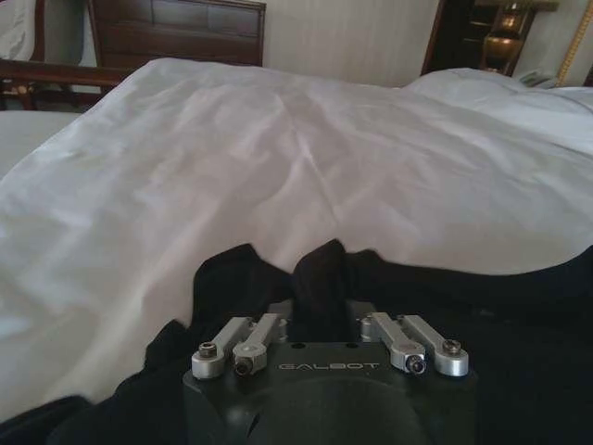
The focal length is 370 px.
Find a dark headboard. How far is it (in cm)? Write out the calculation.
Location: (134, 31)
Edge pixels: (94, 34), (263, 34)
Size in pixels = 263 - 94 = 169 px
Actual size ≈ 112.3 cm
Distance = focal length * actual size / size in pixels = 370 * 112.3 / 169 = 245.9 cm
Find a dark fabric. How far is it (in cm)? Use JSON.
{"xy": [520, 324], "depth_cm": 26.8}
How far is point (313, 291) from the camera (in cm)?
21.5
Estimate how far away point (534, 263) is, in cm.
38.5
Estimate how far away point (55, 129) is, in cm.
107.5
